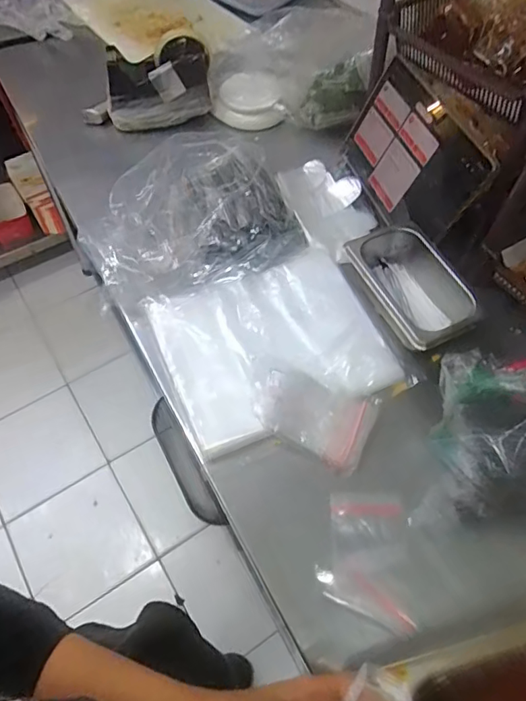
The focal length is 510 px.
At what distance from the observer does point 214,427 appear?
1.847ft

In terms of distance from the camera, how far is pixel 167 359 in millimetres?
612

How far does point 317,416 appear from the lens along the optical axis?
563 mm

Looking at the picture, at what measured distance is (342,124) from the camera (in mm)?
837

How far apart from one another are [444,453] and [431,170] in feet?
1.84

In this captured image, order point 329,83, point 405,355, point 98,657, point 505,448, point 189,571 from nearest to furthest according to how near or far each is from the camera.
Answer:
point 98,657
point 505,448
point 405,355
point 329,83
point 189,571

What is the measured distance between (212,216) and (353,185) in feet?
0.76

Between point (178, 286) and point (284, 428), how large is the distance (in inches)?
9.72

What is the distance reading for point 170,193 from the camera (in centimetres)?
71.8

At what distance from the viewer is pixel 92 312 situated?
1.82m

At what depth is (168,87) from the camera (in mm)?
806

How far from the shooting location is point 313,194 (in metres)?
0.77

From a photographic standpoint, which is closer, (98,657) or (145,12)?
(98,657)

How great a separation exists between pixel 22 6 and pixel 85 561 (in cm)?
132.2

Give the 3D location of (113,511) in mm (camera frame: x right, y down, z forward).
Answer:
(-425, 458, 1448)

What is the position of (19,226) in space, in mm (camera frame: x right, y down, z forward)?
(-815, -414, 1701)

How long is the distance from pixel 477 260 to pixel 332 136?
33.0cm

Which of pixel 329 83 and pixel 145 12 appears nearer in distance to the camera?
pixel 329 83

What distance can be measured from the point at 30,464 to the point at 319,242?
1.26 meters

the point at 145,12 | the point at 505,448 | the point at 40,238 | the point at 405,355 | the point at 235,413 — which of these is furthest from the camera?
the point at 40,238

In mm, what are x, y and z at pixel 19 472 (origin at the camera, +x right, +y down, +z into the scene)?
(-737, 371, 1541)

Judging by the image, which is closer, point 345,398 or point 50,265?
point 345,398

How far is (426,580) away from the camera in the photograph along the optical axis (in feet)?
1.63
